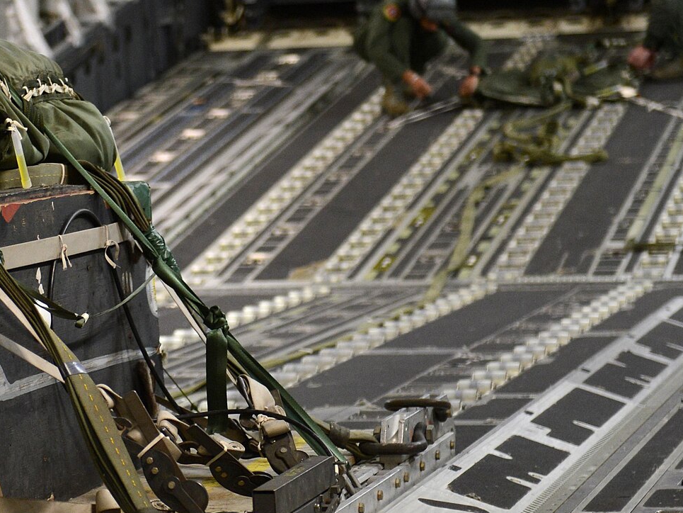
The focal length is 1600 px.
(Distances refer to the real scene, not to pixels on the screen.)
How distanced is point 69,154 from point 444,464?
58.0 inches

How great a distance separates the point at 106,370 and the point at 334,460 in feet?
2.37

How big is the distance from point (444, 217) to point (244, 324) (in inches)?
82.9

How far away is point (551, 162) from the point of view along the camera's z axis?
10142mm

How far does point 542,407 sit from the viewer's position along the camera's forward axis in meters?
5.39

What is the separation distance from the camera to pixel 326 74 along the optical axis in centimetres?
1253

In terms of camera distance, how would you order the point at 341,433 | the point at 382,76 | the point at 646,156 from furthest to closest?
the point at 382,76
the point at 646,156
the point at 341,433

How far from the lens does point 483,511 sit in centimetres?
425

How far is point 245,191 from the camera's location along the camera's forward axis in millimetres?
10186

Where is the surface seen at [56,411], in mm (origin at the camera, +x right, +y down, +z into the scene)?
(-681, 370, 3794)

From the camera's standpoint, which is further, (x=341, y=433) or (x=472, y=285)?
(x=472, y=285)

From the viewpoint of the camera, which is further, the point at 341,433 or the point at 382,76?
the point at 382,76

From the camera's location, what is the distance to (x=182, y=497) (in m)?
3.39

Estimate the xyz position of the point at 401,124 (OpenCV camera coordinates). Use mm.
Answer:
(414, -916, 11219)

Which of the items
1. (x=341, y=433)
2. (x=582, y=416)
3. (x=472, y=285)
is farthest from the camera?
(x=472, y=285)

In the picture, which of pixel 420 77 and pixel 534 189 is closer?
pixel 534 189

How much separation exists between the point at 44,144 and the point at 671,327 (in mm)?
3768

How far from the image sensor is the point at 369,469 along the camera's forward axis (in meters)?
4.27

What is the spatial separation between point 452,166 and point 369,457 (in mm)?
5998

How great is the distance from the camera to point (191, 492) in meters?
3.41

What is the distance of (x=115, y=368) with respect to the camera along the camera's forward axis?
4113 mm

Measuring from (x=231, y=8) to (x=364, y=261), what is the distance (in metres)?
5.27

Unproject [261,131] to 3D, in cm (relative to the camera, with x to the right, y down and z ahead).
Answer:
(-56, -87, 1124)
